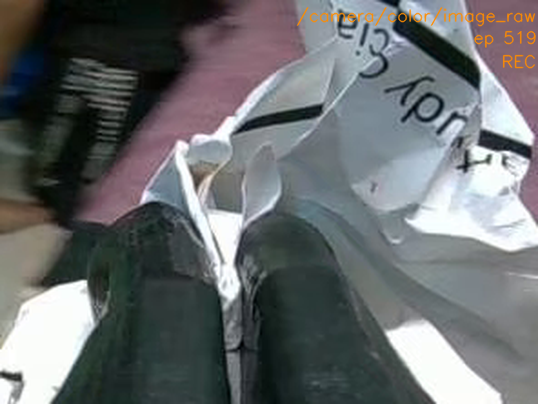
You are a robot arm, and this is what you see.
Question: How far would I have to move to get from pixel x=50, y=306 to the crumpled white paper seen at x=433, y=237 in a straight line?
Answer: Roughly 2.3 in.

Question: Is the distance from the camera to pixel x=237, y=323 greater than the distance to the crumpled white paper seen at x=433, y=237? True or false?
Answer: False.

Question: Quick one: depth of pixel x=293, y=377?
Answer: Roughly 2.6 in.

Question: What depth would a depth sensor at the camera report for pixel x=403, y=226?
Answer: Roughly 4.6 in.

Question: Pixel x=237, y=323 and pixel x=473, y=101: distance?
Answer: Roughly 2.1 in.

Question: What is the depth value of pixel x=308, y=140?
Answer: Roughly 4.3 in.

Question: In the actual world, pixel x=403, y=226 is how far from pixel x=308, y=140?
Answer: Roughly 0.8 in.

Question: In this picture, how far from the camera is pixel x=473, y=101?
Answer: Roughly 4.5 in.

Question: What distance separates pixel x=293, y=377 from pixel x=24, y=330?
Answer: Roughly 2.0 in.

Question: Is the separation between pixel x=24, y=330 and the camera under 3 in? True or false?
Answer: False.

